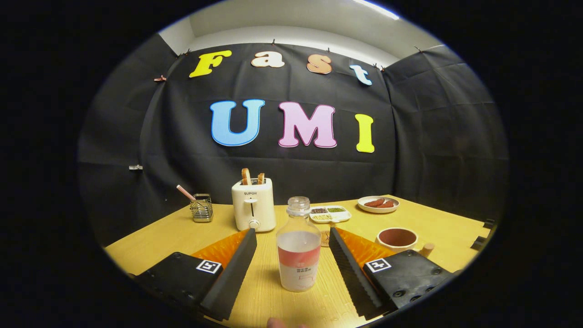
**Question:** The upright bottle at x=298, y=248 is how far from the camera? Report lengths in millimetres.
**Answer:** 155mm

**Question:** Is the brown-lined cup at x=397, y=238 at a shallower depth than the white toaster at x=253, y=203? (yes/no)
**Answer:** yes

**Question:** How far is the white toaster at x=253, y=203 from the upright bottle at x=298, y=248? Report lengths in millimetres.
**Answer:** 269mm

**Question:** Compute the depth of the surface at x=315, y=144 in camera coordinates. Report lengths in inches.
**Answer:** 32.6in

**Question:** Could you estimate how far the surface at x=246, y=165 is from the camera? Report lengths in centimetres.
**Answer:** 73.1cm

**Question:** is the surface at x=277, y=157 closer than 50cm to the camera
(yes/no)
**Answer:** no

